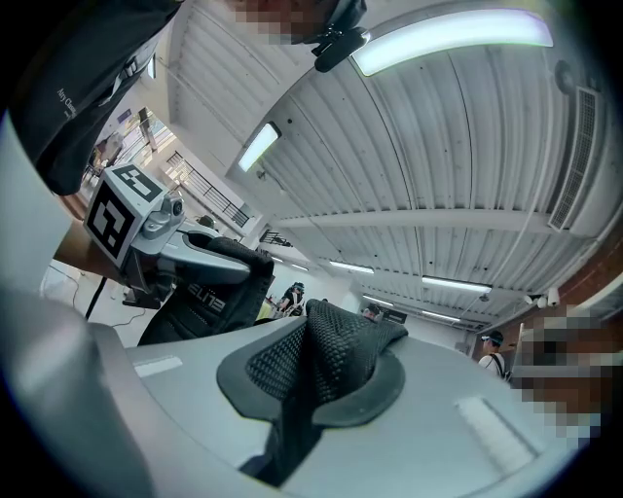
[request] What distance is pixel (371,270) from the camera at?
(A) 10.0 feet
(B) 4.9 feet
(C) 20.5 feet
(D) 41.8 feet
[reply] A
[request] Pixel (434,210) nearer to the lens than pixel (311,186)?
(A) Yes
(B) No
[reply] A
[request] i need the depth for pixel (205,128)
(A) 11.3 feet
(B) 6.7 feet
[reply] B
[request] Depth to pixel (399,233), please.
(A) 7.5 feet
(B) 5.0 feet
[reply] A
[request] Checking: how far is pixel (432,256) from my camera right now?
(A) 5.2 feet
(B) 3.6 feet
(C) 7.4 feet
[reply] C
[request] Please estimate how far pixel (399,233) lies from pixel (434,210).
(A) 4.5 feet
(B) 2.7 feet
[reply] B
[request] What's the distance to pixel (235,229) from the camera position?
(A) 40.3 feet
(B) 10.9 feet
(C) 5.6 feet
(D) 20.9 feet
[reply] B
